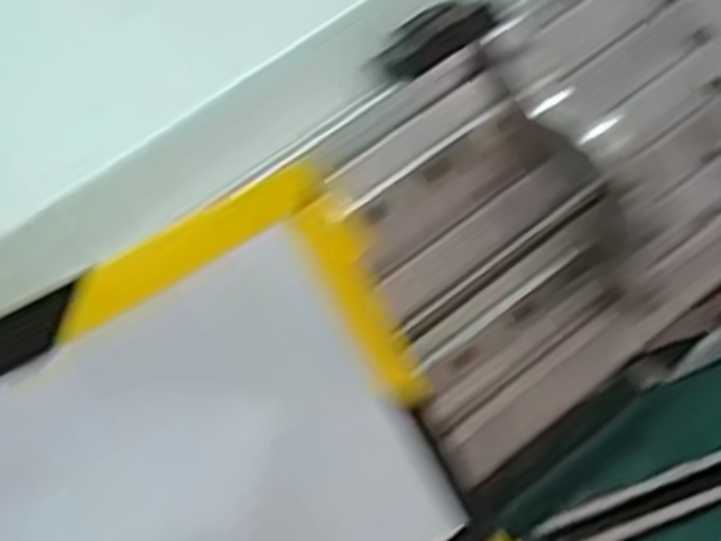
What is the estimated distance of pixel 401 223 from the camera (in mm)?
375

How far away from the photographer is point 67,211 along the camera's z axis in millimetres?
432

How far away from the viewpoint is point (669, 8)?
40.7 centimetres

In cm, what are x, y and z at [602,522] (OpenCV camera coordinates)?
(8.9, 9.2, 42.3)

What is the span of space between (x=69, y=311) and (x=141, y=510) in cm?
6.1

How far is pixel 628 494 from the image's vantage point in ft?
1.388

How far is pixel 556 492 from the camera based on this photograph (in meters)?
0.430

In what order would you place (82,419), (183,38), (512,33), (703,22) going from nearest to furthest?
(82,419) < (512,33) < (703,22) < (183,38)

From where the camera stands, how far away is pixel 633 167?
0.351m

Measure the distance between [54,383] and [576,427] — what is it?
0.218 meters

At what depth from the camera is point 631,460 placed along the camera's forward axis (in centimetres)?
43.4

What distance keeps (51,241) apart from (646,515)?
24.0cm

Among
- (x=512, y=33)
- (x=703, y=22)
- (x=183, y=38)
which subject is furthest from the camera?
(x=183, y=38)

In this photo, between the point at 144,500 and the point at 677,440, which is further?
the point at 677,440

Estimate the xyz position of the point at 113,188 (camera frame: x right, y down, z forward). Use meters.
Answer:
(-0.093, -0.031, 0.440)

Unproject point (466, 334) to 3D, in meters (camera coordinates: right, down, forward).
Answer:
(0.036, 0.021, 0.386)

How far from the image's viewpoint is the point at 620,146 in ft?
1.143

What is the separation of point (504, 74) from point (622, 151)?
0.164ft

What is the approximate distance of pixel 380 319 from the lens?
0.347m

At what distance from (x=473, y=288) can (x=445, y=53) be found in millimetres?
79

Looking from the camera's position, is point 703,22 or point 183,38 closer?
point 703,22

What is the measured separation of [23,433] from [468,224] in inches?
5.95

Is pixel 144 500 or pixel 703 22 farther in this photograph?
pixel 703 22
